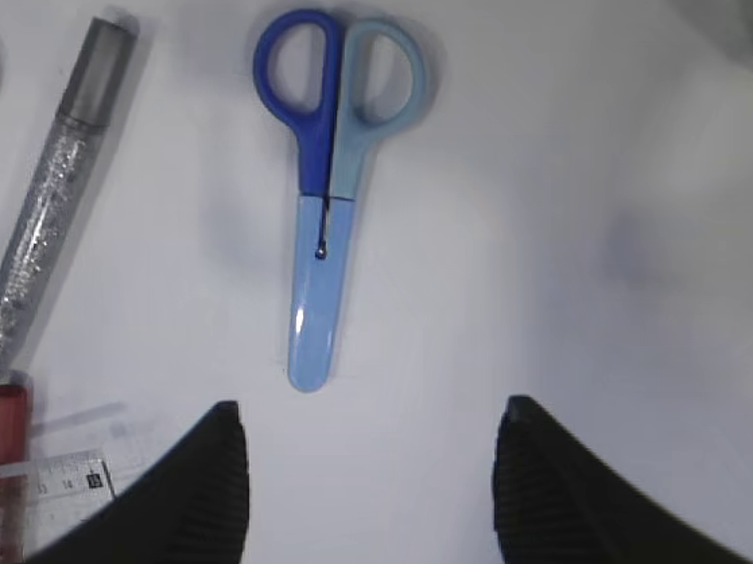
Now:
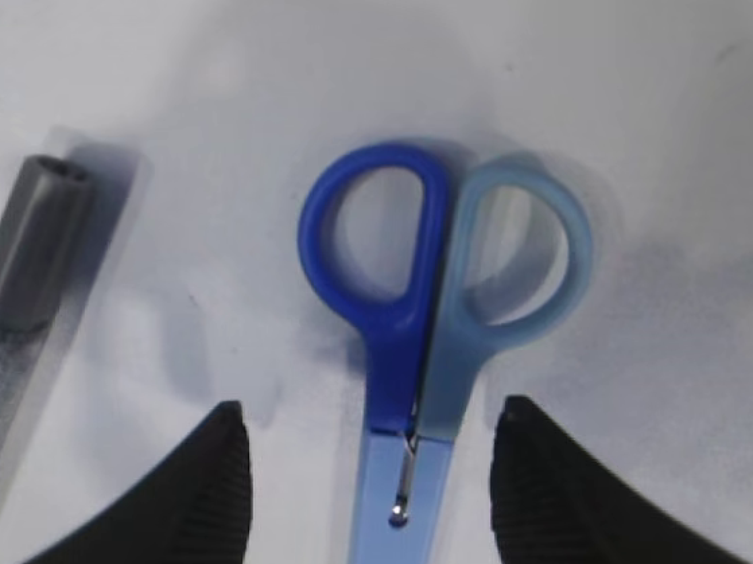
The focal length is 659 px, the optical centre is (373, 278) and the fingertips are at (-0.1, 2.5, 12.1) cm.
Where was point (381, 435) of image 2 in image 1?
[308, 196]
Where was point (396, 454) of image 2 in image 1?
[317, 209]
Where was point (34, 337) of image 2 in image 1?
[97, 131]
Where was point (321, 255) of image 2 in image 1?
[267, 81]
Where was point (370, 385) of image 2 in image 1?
[300, 166]
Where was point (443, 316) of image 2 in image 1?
[341, 119]
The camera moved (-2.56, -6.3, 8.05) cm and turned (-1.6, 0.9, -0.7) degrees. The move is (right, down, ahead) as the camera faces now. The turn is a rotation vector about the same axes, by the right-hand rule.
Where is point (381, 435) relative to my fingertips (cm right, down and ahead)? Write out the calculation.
Match in image 1: (308, 196)
Lens distortion: small
Corrected for the turn = (308, 196) rotated by (1.6, -0.9, 0.7) degrees = (298, 176)
Disparity in y = 176 - 435 = -259 px
Pixels from centre = 176 - 278 = -102 px
Depth = (focal length * move down - pixels from centre * move ahead) / disparity = (659 * (-6.3) - (-102) * 8.05) / (-259) = (-4151.7 - (-821.1)) / (-259) = -3330.6 / (-259) = 12.9 cm
Right of the camera = (x - centre x) * depth / focal length = (381 - 373) * 12.9 / 659 = 0.2 cm
Down from the camera = (y - centre y) * depth / focal length = (435 - 278) * 12.9 / 659 = 3.1 cm
From the fingertips = (right, down, depth) - fingertips = (0.2, 3.1, 12.9) - (-0.1, 2.5, 12.1) = (0.3, 0.6, 0.8) cm
If I closed now, would that point be between the fingertips? yes
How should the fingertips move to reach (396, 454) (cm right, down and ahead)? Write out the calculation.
Match in image 1: (317, 209)
Lens distortion: small
Corrected for the turn = (317, 209) rotated by (1.6, -0.9, 0.7) degrees = (307, 189)
Disparity in y = 189 - 454 = -265 px
Pixels from centre = 189 - 278 = -89 px
Depth = (focal length * move down - pixels from centre * move ahead) / disparity = (659 * (-6.3) - (-89) * 8.05) / (-265) = (-4151.7 - (-716.45)) / (-265) = -3435.25 / (-265) = 13.0 cm
Right of the camera = (x - centre x) * depth / focal length = (396 - 373) * 13.0 / 659 = 0.5 cm
Down from the camera = (y - centre y) * depth / focal length = (454 - 278) * 13.0 / 659 = 3.5 cm
From the fingertips = (right, down, depth) - fingertips = (0.5, 3.5, 13.0) - (-0.1, 2.5, 12.1) = (0.6, 1.0, 0.9) cm
If I closed now, would that point be between the fingertips? maybe
